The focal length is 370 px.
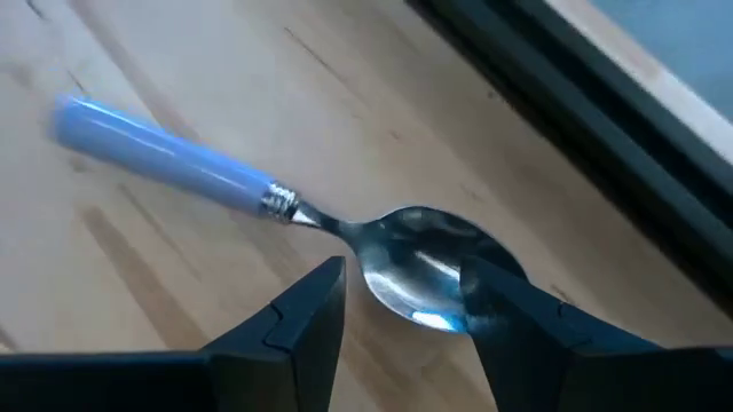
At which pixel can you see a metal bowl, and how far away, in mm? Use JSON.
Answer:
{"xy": [418, 266], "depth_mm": 107}

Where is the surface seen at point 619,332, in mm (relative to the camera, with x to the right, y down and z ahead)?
(42, 21, 63)

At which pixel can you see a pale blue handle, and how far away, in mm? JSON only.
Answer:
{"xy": [160, 155], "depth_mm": 119}

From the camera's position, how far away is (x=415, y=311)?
10.5 centimetres

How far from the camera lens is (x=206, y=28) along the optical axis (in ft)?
0.435

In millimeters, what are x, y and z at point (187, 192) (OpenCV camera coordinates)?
(-63, -5, 125)

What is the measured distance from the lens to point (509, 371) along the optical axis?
0.252 feet

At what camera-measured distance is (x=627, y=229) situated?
10.5cm

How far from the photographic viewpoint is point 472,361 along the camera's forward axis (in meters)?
0.105

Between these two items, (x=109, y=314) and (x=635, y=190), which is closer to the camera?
(x=635, y=190)

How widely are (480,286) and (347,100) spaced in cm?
7.2

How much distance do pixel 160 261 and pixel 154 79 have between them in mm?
66

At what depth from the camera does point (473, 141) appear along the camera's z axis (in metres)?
0.114

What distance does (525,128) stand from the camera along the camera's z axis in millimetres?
112

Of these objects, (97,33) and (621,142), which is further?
(97,33)

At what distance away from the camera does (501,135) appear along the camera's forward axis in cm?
11.3

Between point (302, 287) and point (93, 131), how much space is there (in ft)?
0.323

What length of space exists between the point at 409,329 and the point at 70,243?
120mm

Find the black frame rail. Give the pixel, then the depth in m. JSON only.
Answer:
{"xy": [596, 126], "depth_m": 0.101}
